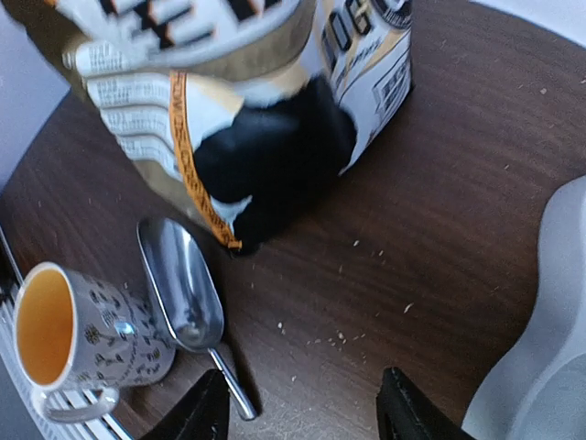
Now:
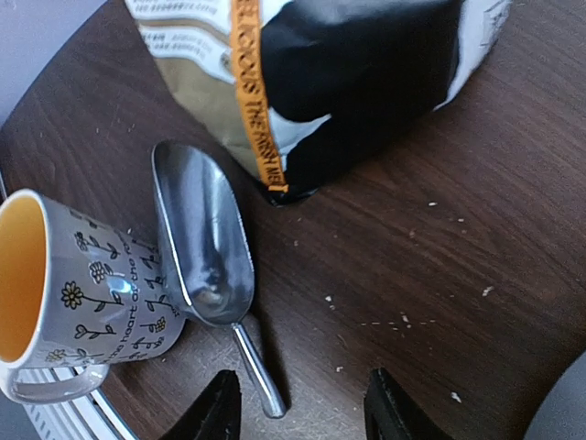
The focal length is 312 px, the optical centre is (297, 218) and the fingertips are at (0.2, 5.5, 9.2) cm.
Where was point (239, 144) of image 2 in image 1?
[198, 218]
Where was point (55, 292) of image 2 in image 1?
[81, 333]
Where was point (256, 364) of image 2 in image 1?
[230, 379]
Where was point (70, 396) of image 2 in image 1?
[88, 418]
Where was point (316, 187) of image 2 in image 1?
[262, 241]
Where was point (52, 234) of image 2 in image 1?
[75, 293]
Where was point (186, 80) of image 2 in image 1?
[154, 174]
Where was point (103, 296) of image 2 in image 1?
[113, 335]
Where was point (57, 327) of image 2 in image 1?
[83, 357]
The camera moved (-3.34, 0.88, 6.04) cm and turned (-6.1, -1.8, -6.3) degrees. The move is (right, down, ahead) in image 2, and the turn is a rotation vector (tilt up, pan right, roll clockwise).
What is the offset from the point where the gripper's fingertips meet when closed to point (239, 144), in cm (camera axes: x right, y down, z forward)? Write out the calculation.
Match in image 1: (198, 218)
Lens distortion: small
Without the rotation = (198, 218) rotated by (6.1, 1.8, 6.3) degrees = (210, 175)
Shift in y = 175 − 144 = 31 px
Pixels from centre = 175 − 218 = -43 px
Depth = (focal length × move down − pixels from centre × move ahead) ÷ shift = (312 × 0.88 − (-43) × 6.04) ÷ 31 = (274.56 − (-259.72)) ÷ 31 = 534.28 ÷ 31 = 17.2 cm
Right of the camera = (x − centre x) × depth ÷ focal length = (239 − 297) × 17.2 ÷ 312 = -3.2 cm
Down from the camera = (y − centre y) × depth ÷ focal length = (144 − 218) × 17.2 ÷ 312 = -4.1 cm
From the fingertips = (right, down, depth) − fingertips = (-3.2, -4.1, 17.2) − (0.2, 5.5, 9.2) = (-3.4, -9.6, 8.0) cm
Between the fingers? no
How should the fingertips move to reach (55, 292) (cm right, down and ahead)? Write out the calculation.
Match in image 1: (81, 333)
Lens distortion: too large to triangulate
Depth ≈ 9.6 cm
Right of the camera ≈ -9.8 cm
Down from the camera ≈ 3.0 cm
From the fingertips = (right, down, depth) − fingertips = (-9.8, 3.0, 9.6) − (0.2, 5.5, 9.2) = (-10.0, -2.5, 0.4) cm
Between the fingers? no
